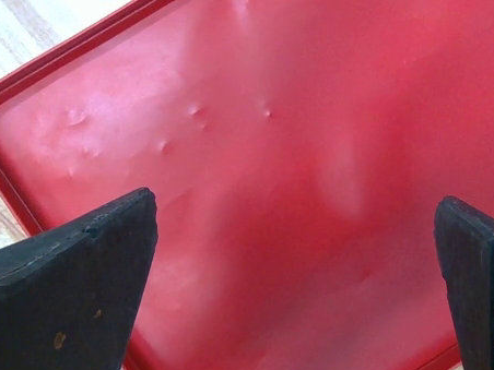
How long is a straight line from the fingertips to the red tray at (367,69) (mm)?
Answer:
78 millimeters
